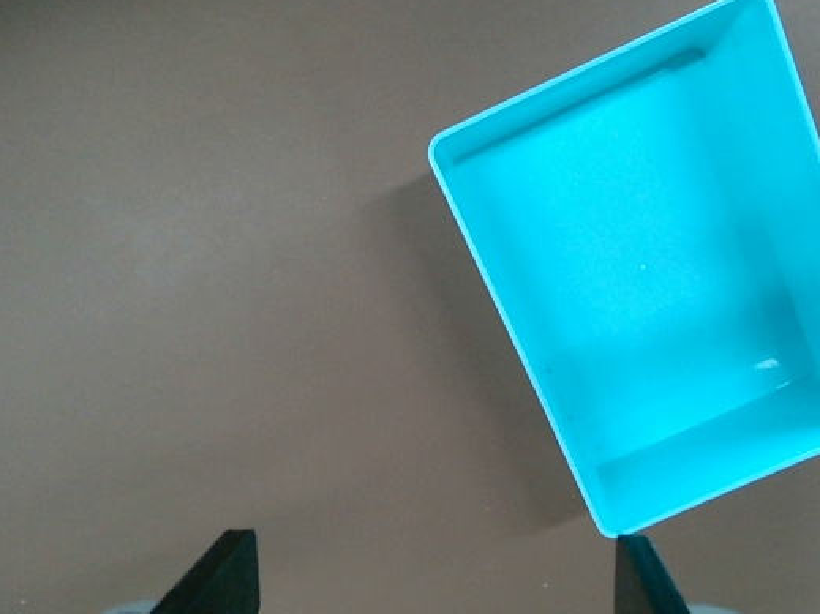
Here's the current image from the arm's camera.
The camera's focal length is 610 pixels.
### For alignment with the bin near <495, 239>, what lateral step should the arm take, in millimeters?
Probably 25 mm right.

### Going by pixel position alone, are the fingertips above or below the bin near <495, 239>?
In the frame, the fingertips are below the bin near <495, 239>.

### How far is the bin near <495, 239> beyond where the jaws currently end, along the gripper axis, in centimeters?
It's 35.8 cm.

